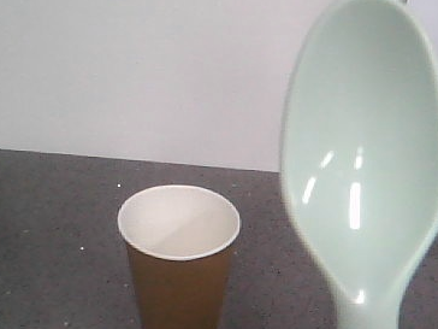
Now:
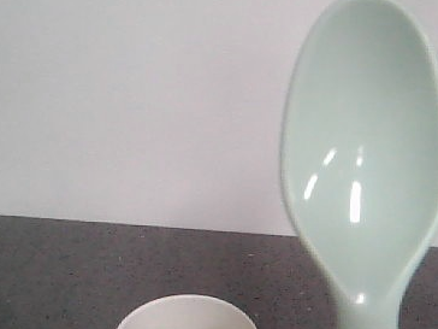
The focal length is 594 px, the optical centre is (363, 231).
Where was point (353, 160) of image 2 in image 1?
moved
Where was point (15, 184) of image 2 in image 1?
[24, 121]
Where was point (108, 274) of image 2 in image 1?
[109, 197]
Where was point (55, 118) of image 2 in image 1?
[61, 59]
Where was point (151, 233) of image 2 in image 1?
[145, 166]
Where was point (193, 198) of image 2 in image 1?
[181, 135]
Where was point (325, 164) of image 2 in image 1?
moved
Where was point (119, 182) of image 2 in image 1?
[116, 119]
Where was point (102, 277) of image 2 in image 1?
[104, 199]
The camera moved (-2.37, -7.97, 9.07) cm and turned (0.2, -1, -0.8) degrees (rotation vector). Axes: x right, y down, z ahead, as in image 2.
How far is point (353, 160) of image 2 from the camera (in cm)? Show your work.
Match in image 1: it moved, so can't triangulate
Depth ≈ 12.9 cm
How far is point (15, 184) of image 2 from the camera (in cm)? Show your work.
Match in image 1: (24, 121)
Lens distortion: too large to triangulate
Depth ≈ 59.0 cm
